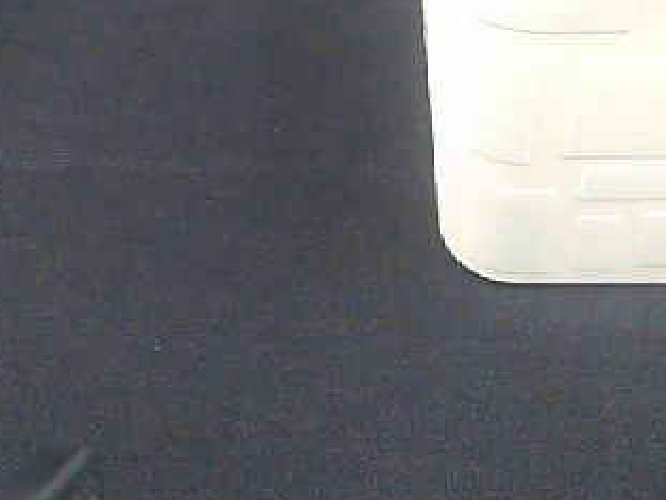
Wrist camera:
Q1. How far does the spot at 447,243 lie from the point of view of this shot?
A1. It's about 43.6 cm away.

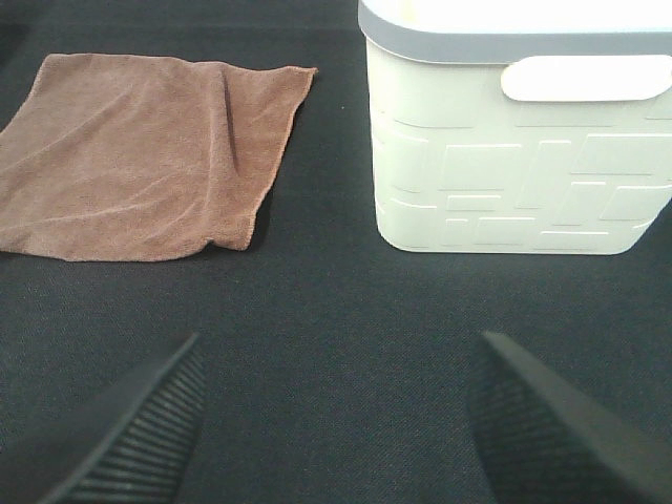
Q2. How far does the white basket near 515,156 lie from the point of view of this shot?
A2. It's about 32.1 cm away.

